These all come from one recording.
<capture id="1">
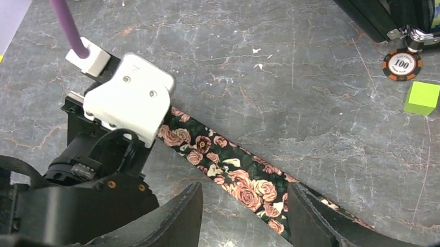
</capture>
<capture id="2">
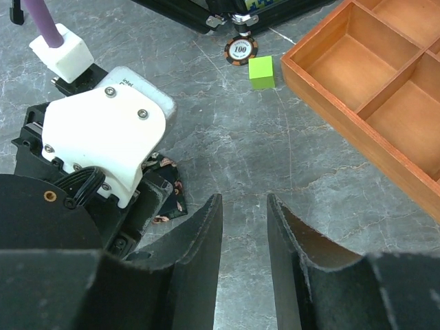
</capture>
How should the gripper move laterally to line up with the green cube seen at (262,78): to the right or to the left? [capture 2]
right
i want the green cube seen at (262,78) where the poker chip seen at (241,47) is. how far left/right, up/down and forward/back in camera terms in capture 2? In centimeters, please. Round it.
left by 2, up by 5, forward by 4
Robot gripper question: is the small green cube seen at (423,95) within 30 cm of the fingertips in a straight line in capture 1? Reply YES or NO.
YES
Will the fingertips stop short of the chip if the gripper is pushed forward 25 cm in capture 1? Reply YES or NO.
NO
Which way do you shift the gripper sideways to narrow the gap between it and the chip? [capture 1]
right
